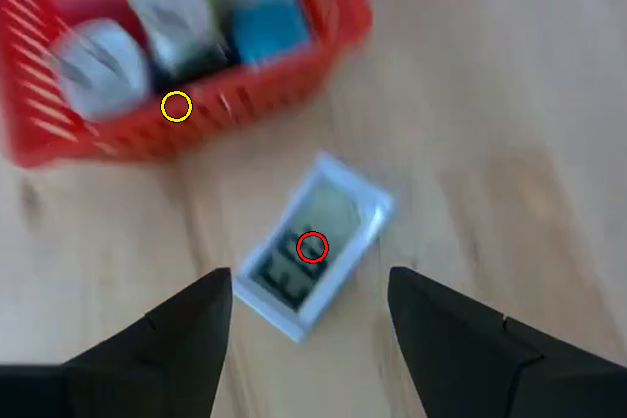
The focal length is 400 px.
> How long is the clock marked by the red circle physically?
59 mm
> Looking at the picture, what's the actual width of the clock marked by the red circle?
31 mm
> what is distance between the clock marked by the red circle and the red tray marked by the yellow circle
65 mm
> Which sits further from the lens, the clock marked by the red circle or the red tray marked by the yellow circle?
the clock
